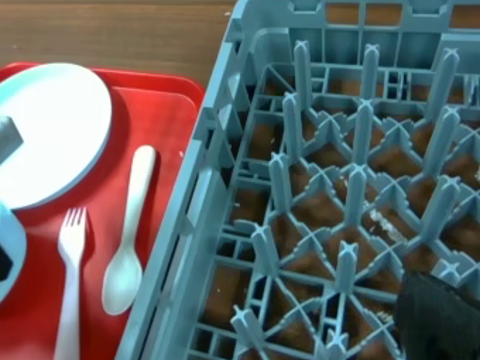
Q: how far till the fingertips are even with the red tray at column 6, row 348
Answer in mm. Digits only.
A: 189
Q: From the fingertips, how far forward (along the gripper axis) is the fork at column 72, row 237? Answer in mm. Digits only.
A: 254
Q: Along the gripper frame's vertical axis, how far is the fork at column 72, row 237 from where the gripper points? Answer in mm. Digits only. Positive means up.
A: -190
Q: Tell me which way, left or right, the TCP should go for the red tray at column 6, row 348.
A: left
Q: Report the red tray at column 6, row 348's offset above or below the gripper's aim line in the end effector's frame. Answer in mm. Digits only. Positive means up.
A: -250
